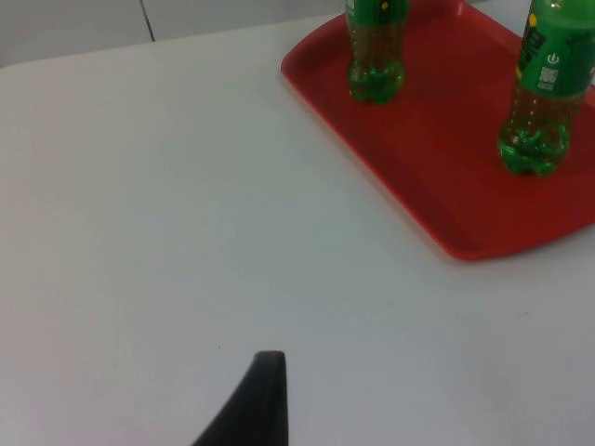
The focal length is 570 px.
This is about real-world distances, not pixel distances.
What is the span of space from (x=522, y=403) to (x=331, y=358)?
0.449 feet

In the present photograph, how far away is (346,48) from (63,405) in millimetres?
483

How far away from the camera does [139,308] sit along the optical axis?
0.472 m

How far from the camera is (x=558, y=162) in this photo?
0.527m

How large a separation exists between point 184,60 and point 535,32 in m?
0.414

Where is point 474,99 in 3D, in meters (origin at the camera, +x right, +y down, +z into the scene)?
(0.183, -0.141, 0.607)

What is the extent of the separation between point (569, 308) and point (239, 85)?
0.416m

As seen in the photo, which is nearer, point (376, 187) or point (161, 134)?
point (376, 187)

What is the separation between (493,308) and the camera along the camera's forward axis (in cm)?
45.0

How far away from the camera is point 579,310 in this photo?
0.444 m

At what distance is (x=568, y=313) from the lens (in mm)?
443

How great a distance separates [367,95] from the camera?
60.5 centimetres

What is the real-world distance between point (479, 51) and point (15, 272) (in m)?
0.539

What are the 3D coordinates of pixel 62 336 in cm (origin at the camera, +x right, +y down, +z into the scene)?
(-19.1, 8.3, 46.0)

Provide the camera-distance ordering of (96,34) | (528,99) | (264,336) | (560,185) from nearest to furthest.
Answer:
1. (264,336)
2. (528,99)
3. (560,185)
4. (96,34)

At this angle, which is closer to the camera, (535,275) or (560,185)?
(535,275)

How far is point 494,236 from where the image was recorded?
0.492 m

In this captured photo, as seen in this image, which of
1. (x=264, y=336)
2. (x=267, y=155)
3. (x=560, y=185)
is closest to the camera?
(x=264, y=336)

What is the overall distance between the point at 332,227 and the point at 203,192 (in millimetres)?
133

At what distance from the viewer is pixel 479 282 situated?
0.466 meters

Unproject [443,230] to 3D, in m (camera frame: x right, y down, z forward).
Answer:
(0.124, -0.002, 0.497)

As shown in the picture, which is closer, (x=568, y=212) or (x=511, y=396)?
(x=511, y=396)

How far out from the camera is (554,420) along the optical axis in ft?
1.289
